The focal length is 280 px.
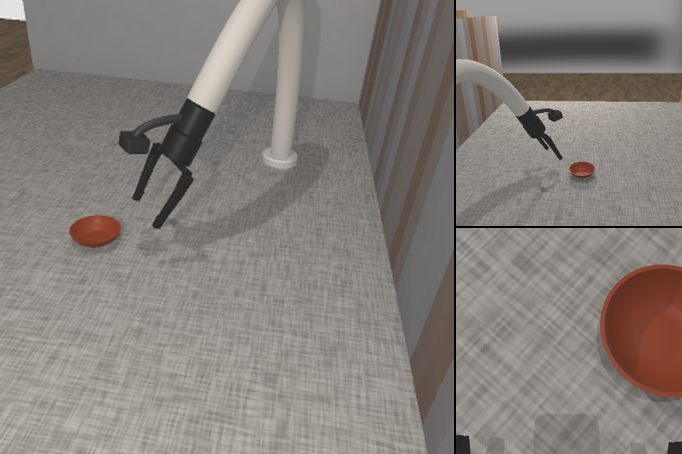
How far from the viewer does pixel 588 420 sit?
0.645ft

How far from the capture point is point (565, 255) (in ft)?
0.741

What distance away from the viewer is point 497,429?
193 millimetres

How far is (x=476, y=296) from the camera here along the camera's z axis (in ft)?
0.705

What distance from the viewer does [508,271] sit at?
0.221m

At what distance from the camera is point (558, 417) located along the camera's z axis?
19.6 cm

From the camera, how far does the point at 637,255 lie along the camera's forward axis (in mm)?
229

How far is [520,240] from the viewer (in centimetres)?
22.8

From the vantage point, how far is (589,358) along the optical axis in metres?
0.207
